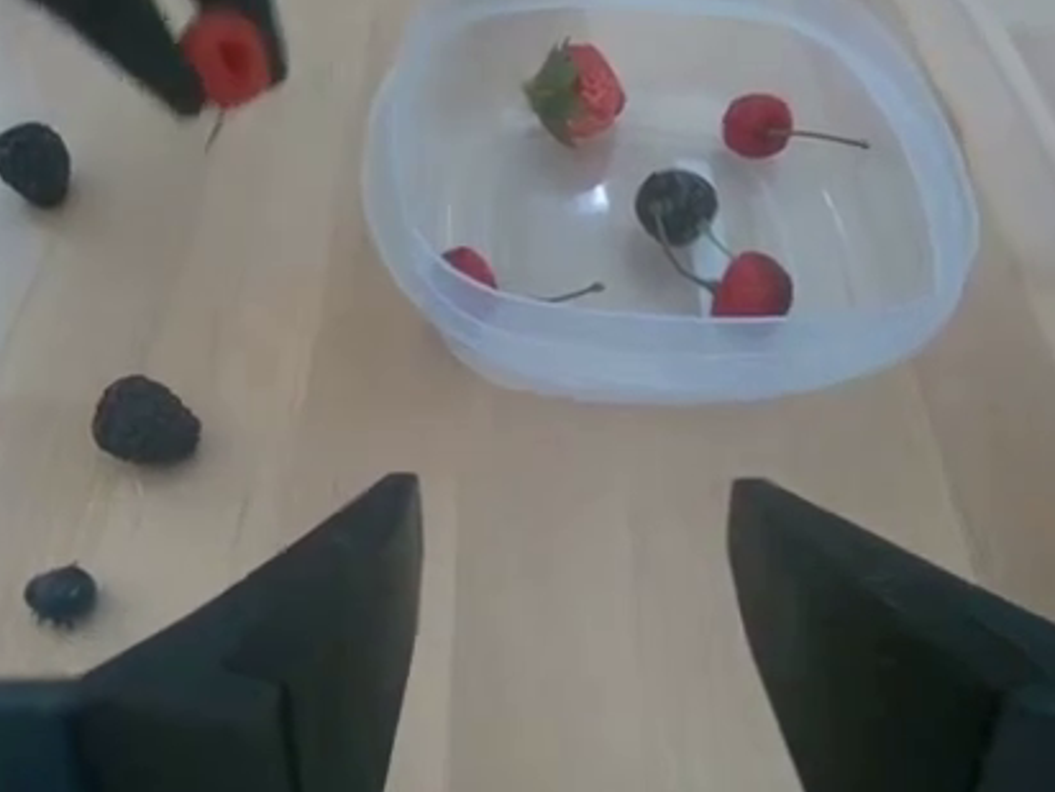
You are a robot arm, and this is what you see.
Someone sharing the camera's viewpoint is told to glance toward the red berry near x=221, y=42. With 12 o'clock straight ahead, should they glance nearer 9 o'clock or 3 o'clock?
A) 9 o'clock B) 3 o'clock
A

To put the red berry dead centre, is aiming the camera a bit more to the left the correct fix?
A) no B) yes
B

